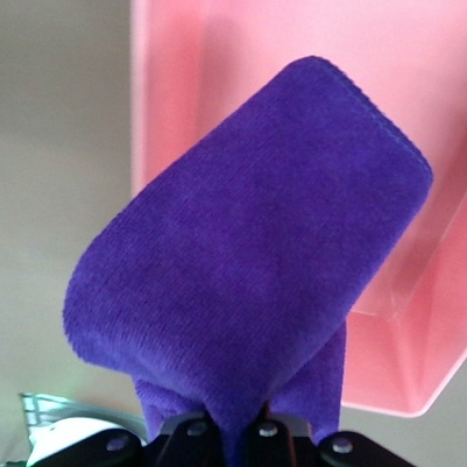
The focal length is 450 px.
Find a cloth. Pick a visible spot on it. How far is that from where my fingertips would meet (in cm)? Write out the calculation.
Where the fingertips would meet: at (245, 395), depth ~ 16.4 cm
Cloth: at (219, 287), depth ~ 13.8 cm
Ahead = object depth - fingertip depth = 13.8 - 16.4 = -2.6 cm
Right of the fingertips ~ -0.6 cm
Down from the fingertips ~ -4.3 cm
Distance = sqrt(ahead**2 + right**2 + down**2) = sqrt((-2.6)**2 + (-0.6)**2 + (-4.3)**2) = 5.1 cm
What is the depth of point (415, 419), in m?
0.55
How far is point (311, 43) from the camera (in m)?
0.29
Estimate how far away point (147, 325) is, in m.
0.13
